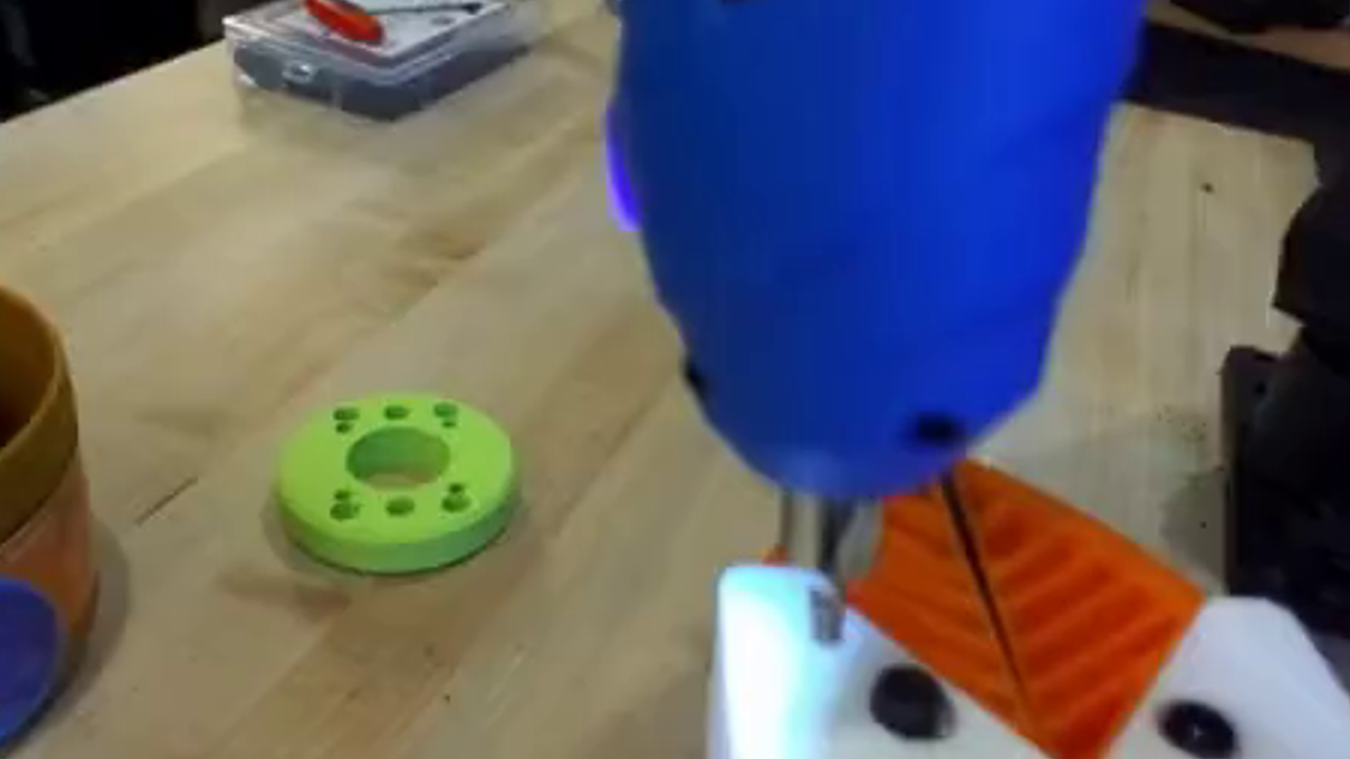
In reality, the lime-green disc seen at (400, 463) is 3.3 inches wide.
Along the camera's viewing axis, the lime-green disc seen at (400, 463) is 16.8 inches out.
